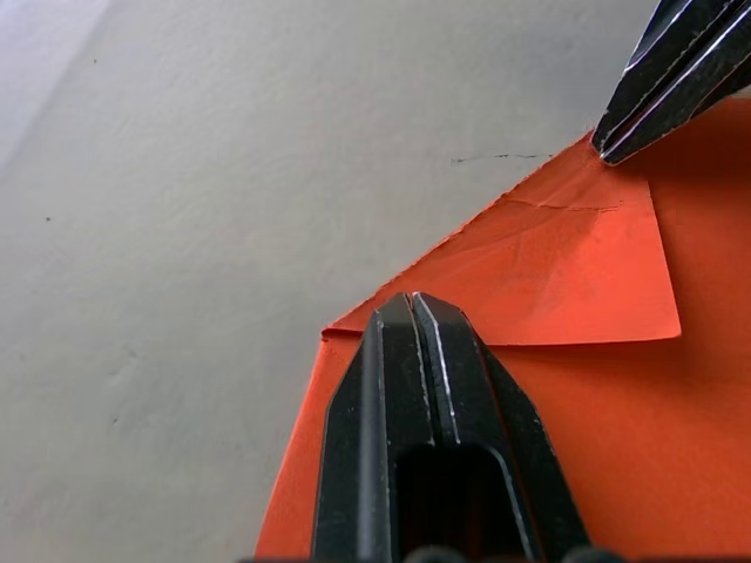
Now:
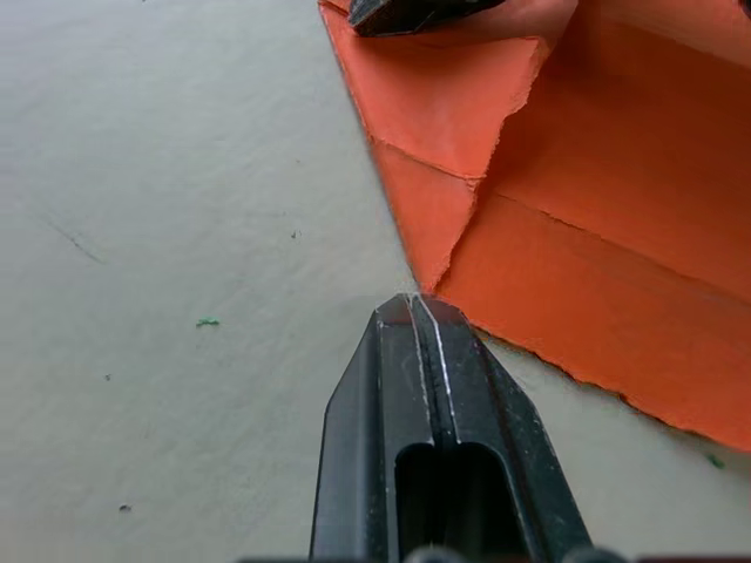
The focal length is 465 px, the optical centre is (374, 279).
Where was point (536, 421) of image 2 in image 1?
on the gripper
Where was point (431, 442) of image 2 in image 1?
on the gripper
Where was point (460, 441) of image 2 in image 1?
on the gripper
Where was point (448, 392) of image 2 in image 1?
on the gripper
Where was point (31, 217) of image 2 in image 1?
out of view
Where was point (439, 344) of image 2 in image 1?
on the gripper
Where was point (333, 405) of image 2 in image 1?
on the gripper
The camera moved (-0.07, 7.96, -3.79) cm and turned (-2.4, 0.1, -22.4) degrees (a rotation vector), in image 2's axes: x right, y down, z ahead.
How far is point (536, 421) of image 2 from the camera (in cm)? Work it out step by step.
Match in image 1: it moves with the camera, so can't triangulate
Depth by eye ≈ 6.5 cm
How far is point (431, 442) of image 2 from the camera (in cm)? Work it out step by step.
Match in image 1: it moves with the camera, so can't triangulate
Depth by eye ≈ 5.8 cm
